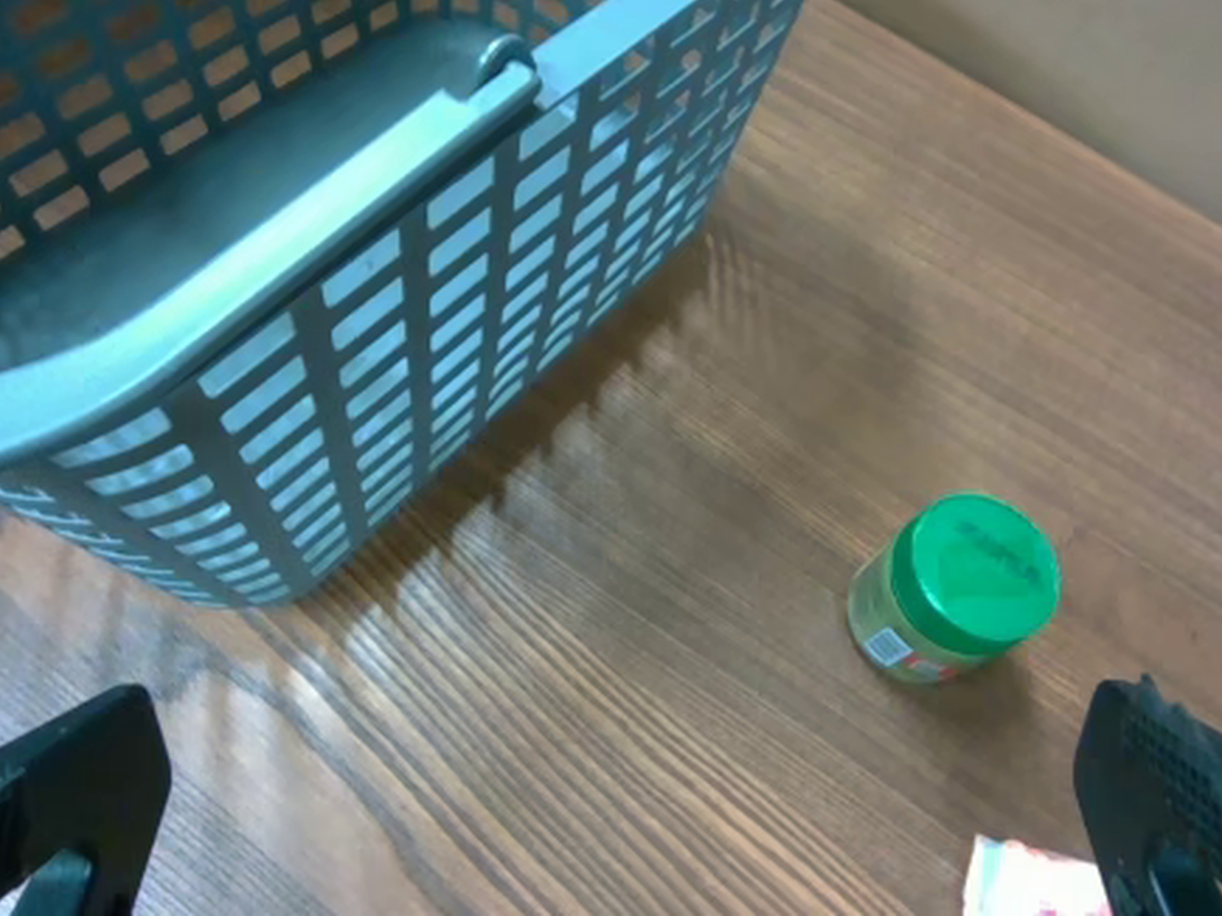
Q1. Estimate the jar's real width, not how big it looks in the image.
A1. 6.2 cm.

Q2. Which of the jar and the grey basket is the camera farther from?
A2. The grey basket.

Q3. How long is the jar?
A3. 9.5 cm.

